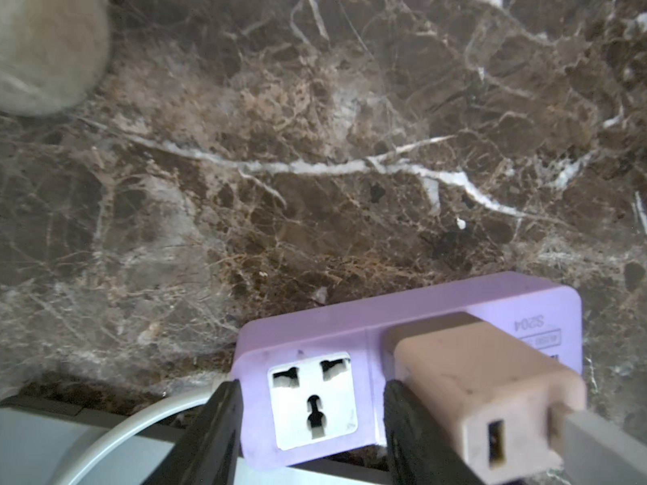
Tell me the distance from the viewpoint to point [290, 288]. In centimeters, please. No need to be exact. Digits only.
13

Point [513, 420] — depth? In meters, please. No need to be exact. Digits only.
0.07

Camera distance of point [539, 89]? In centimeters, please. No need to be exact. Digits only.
15

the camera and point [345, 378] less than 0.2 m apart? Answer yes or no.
Yes

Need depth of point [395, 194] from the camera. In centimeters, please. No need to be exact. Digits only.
14

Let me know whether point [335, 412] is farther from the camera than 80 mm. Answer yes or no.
Yes

